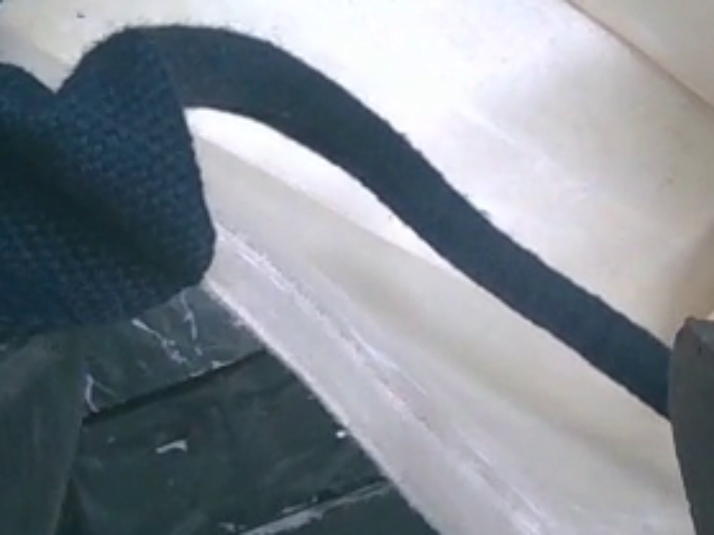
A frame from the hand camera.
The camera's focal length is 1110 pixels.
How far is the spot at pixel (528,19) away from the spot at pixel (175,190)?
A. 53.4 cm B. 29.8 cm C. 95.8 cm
B
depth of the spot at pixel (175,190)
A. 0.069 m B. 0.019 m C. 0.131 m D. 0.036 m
C
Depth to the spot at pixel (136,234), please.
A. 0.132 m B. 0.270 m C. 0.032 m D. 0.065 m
A
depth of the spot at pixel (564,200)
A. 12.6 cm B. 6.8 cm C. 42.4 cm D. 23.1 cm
C
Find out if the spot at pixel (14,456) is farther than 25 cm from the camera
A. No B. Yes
A
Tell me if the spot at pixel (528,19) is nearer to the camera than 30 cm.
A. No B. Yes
A
